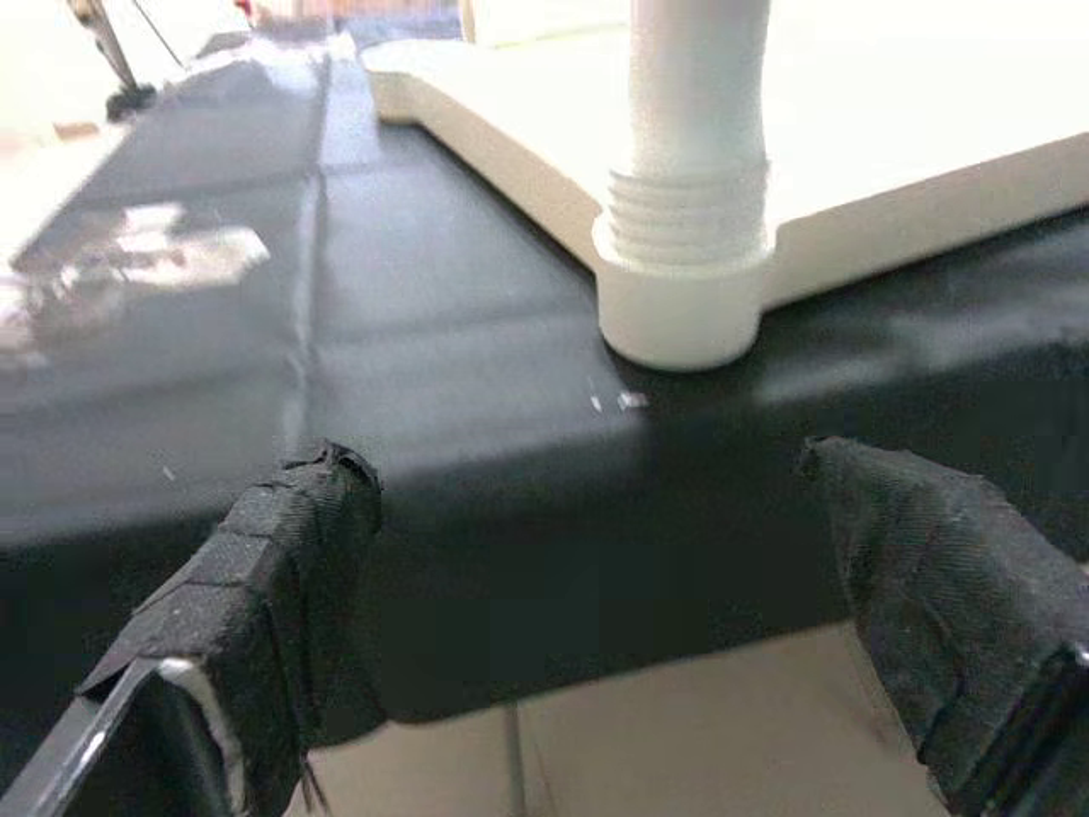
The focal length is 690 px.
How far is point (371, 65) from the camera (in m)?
0.445
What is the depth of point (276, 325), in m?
0.245
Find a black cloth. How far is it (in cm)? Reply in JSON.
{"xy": [599, 514], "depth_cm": 18.4}
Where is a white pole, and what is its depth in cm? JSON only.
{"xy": [683, 237], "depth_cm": 18.4}
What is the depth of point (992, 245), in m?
0.242
